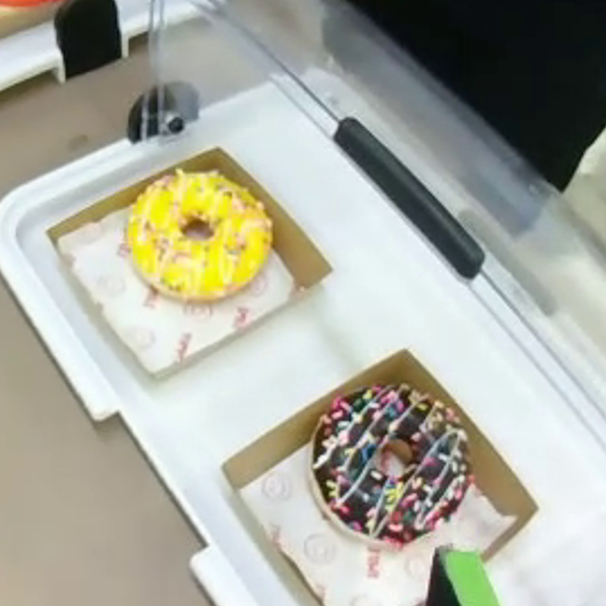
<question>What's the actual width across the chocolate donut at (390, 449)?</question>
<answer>around 92 mm</answer>
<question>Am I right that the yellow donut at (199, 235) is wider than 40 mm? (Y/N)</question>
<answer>Y</answer>
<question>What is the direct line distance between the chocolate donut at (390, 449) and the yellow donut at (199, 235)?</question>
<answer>around 191 mm</answer>
